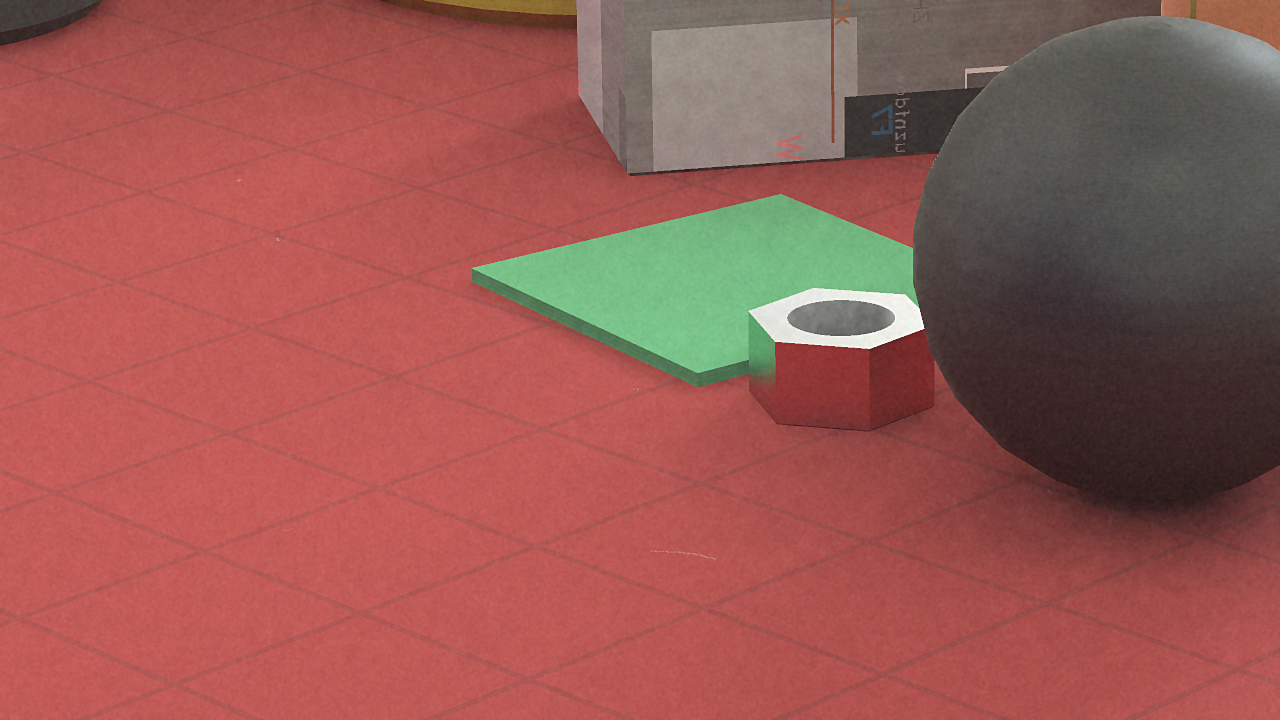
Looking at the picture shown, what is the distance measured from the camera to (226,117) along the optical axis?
0.947m

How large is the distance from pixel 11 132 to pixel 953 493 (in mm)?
247

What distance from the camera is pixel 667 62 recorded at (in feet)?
2.962

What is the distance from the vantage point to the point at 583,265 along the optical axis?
857 millimetres

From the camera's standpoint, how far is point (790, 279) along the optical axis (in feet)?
2.783

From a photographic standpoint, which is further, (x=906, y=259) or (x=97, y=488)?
(x=906, y=259)

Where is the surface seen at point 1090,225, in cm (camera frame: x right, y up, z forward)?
(6.3, 1.9, 72.1)

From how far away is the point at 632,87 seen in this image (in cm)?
90.3

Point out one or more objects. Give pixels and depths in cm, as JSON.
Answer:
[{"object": "ball", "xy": [1115, 258], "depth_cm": 71.9}, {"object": "tile", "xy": [699, 280], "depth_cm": 84.9}]

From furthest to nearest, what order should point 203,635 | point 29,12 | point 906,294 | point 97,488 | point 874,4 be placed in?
point 29,12 → point 874,4 → point 906,294 → point 97,488 → point 203,635

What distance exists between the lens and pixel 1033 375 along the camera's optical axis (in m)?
0.730

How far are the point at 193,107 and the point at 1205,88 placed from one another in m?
0.278

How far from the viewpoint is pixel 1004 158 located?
2.398 ft

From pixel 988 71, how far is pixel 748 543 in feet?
0.628

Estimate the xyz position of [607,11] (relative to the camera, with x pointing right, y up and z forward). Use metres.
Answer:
(-0.006, 0.062, 0.915)

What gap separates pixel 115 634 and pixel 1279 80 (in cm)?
18.3

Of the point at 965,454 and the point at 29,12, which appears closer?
the point at 965,454

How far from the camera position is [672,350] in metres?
0.817
